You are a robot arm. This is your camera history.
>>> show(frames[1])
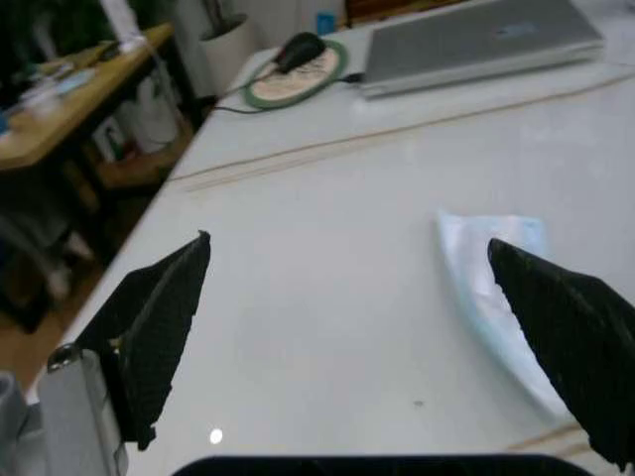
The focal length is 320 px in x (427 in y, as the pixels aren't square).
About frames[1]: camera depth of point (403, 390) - 24 cm
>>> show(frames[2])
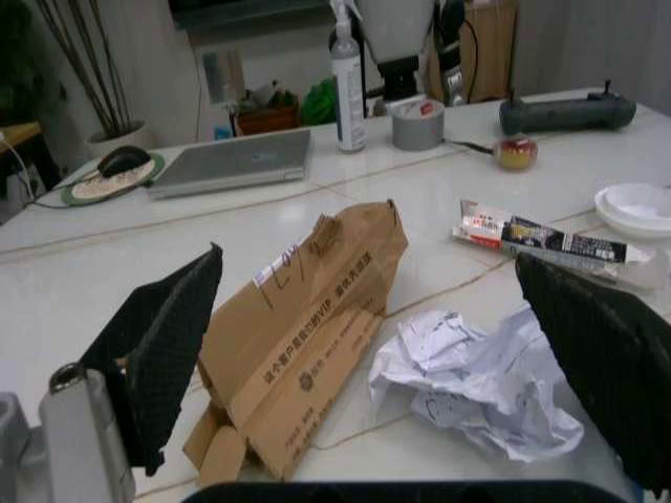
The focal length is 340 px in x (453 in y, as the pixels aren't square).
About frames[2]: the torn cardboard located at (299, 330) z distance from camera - 31 cm
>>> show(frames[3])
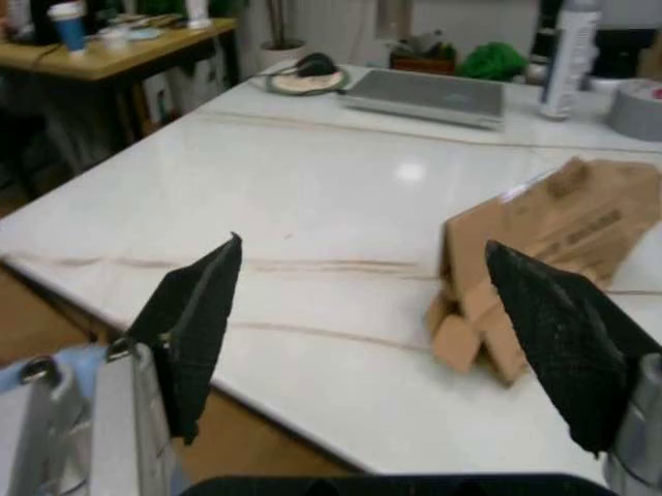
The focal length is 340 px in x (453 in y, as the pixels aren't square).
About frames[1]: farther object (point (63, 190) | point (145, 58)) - point (145, 58)
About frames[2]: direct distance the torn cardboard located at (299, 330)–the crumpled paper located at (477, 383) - 15 cm
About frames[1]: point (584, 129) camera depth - 34 cm
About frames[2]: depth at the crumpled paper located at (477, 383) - 24 cm
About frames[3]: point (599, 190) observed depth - 29 cm
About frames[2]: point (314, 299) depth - 32 cm
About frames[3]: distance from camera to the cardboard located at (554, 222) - 31 cm
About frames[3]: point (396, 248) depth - 39 cm
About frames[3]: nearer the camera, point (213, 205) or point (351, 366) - point (351, 366)
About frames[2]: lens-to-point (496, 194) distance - 51 cm
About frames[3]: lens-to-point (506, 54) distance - 193 cm
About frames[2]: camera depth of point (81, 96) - 249 cm
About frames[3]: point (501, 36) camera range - 216 cm
